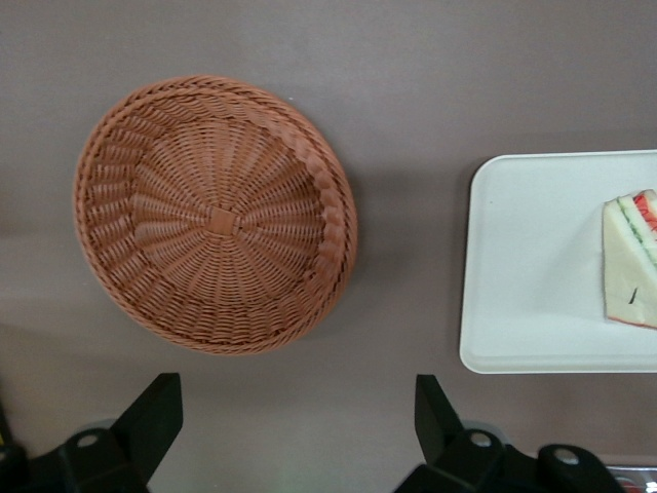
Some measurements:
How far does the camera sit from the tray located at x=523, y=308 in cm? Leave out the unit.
47
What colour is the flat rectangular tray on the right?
The tray is white.
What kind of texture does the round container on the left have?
It has a woven, wicker-like texture.
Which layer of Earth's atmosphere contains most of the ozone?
The stratosphere
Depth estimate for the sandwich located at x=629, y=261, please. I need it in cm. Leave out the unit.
41
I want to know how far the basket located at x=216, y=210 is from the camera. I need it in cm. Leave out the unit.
44
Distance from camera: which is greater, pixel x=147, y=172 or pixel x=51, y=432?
pixel x=51, y=432
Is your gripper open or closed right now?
It is open.
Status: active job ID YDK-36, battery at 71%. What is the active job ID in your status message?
The active job ID is YDK-36.
